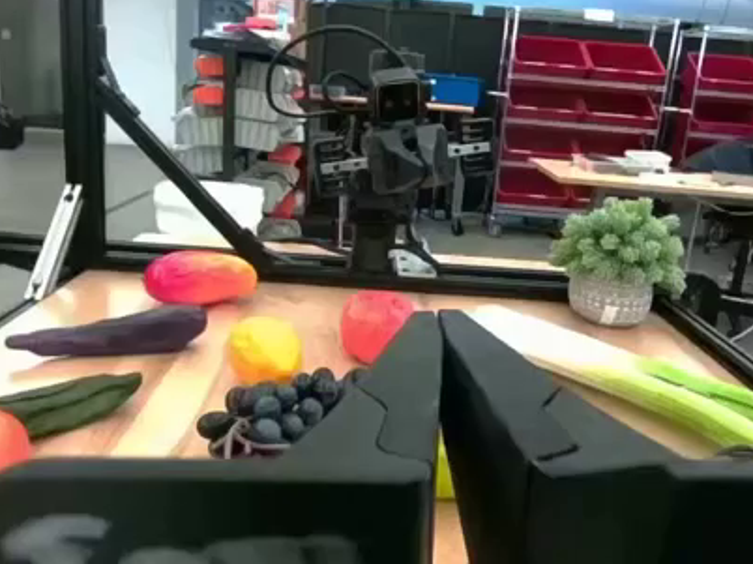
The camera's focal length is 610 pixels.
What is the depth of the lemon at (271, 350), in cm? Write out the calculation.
True size ≈ 5.7 cm
Edges: (229, 350), (300, 350)
Apparent size = 300 − 229 = 71 px
Distance = focal length × true size ÷ apparent size = 610 × 5.7 ÷ 71 = 49.0 cm
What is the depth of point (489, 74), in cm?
427.3
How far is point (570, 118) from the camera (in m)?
4.072
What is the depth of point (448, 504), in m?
0.375
